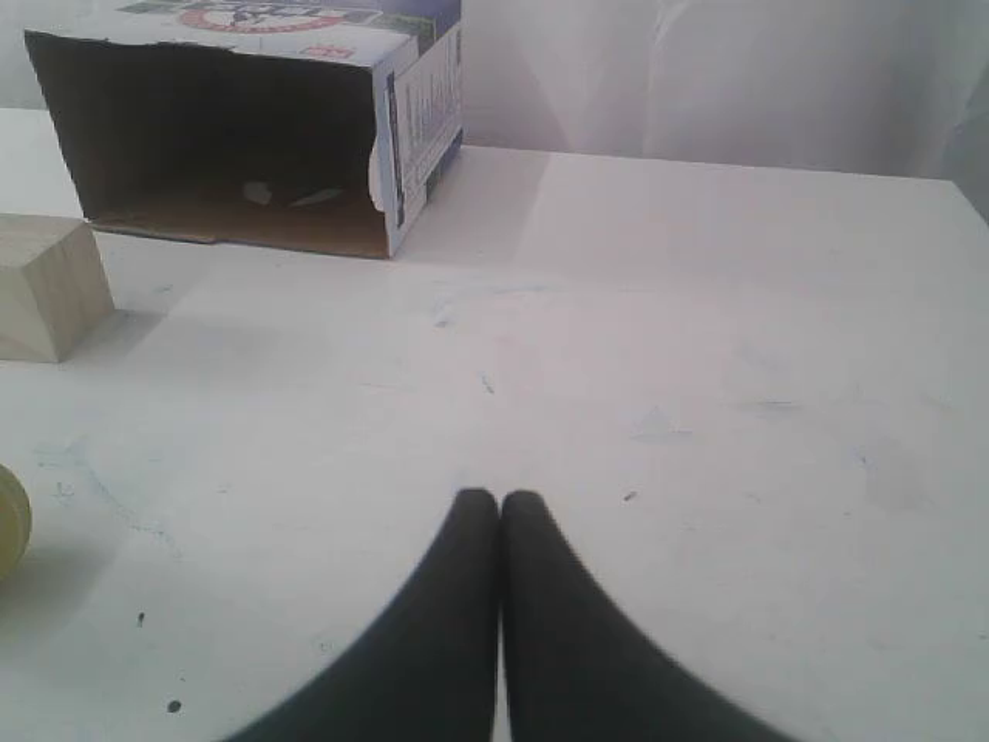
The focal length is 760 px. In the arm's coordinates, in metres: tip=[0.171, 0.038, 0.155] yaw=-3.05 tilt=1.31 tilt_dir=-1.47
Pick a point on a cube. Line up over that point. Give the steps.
Cube: pixel (48, 283)
Spot straight below the gripper: below the image
Error right in the image ≈ -0.249 m
Error up in the image ≈ 0.295 m
Image right, in the arm's axes = (cos(yaw), sin(yaw)) = (cos(-3.05), sin(-3.05)) = (-0.996, -0.091)
Image up, in the arm's axes = (-sin(yaw), cos(yaw)) = (0.091, -0.996)
Move = error right × image right + error up × image up = -0.249 × (-0.996, -0.091) + 0.295 × (0.091, -0.996) = (0.275, -0.271) m
Goal = tip + move = (0.171, 0.038) + (0.275, -0.271) = (0.446, -0.233) m
Length of the move = √(0.275² + (-0.271)²) = 0.386 m
Already lined up (within 0.02 m)? 0.386 ≥ 0.02, so no
